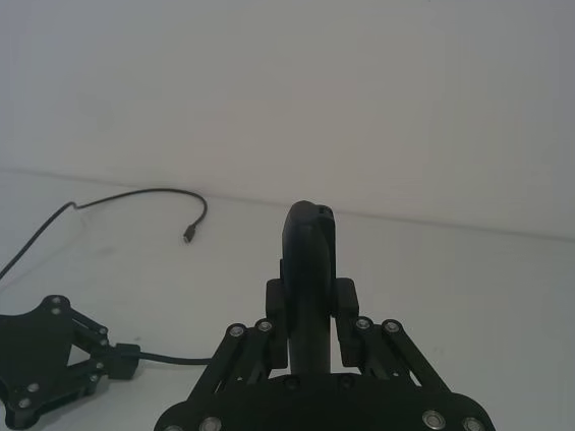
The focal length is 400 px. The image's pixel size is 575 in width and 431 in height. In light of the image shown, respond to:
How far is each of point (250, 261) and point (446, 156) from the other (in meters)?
0.302

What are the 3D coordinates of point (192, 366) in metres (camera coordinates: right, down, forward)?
(-0.082, 0.131, 0.346)

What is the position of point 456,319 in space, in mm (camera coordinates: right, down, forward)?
(170, 105, 397)

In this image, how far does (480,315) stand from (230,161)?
417 mm

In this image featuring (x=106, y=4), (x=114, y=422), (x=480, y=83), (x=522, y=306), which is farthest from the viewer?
(x=106, y=4)

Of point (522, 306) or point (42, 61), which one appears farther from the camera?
point (42, 61)

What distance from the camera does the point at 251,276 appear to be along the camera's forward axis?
461 mm

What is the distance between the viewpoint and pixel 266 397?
0.356ft

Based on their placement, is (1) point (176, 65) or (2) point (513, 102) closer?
(2) point (513, 102)

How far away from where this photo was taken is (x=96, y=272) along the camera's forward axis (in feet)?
1.530

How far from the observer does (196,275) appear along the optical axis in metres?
0.462

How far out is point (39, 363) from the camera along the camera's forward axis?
0.263m

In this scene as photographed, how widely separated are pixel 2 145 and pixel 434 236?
78.1cm

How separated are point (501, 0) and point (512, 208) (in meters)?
0.271

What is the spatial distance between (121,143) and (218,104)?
7.90 inches

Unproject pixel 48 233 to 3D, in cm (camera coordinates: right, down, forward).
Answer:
(-32.4, 2.4, 54.3)

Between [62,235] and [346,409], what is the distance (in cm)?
53.7

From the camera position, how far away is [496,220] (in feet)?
1.864

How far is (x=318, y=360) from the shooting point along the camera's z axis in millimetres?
164

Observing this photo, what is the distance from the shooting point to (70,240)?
0.525 metres

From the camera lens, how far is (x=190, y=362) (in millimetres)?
346

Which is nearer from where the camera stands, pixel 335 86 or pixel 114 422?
pixel 114 422

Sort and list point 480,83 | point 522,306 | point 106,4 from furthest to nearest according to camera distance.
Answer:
1. point 106,4
2. point 480,83
3. point 522,306
